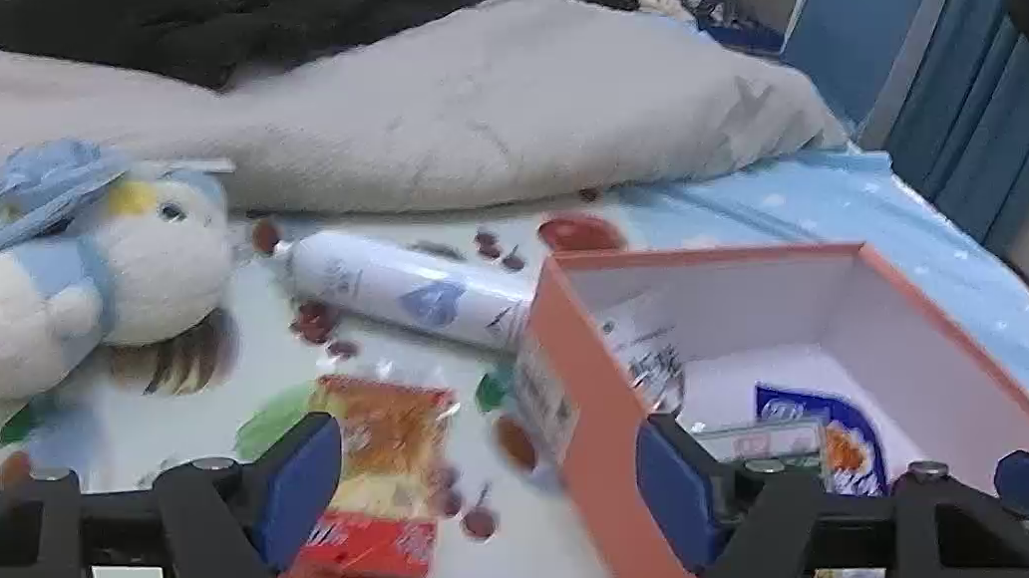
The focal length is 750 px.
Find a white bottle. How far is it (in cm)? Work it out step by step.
Position in the image: (413, 291)
Edges: (389, 326), (410, 247)
Apparent size = sqrt((410 - 389)^2 + (326 - 247)^2) = 82 px
Real size ≈ 6.3 cm
Depth = focal length * real size / apparent size = 750 * 6.3 / 82 = 57.6 cm
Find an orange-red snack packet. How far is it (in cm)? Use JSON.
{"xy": [383, 437], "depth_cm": 47.9}
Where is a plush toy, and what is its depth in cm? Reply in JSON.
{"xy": [84, 286], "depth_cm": 42.7}
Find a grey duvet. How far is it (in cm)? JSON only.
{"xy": [391, 119], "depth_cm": 71.9}
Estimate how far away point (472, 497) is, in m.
0.46
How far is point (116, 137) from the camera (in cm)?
59.1
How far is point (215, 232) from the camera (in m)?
0.52
